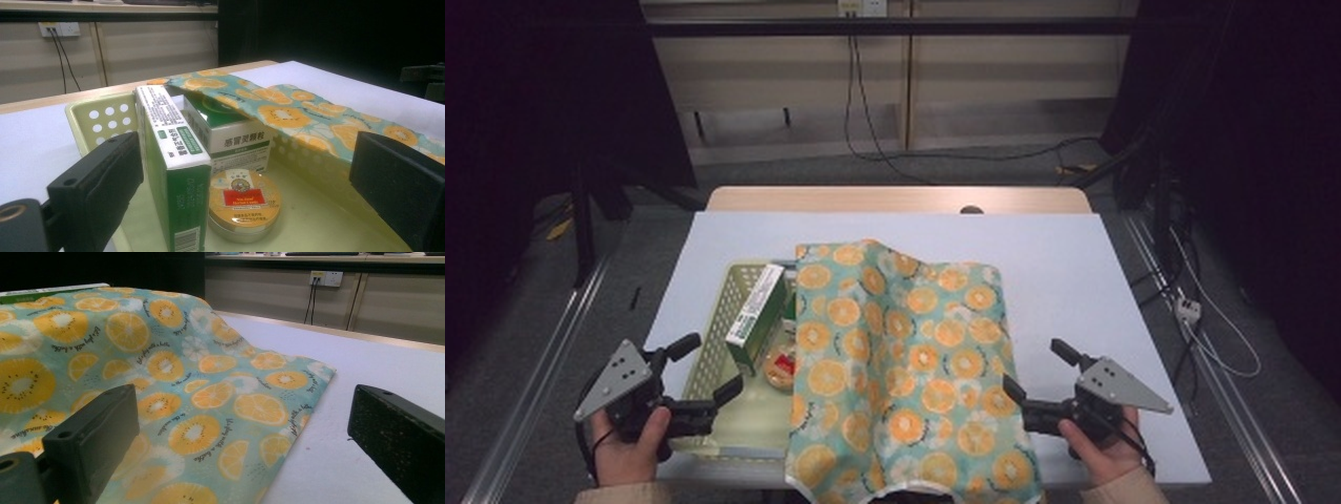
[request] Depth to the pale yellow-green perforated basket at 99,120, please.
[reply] 9.3 in
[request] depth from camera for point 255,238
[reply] 7.5 in
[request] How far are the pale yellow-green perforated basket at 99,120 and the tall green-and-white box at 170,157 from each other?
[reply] 5.4 in
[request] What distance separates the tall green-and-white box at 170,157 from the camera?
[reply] 5.6 in
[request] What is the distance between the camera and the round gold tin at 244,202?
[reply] 8.0 in
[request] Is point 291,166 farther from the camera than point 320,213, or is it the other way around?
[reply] Point 291,166
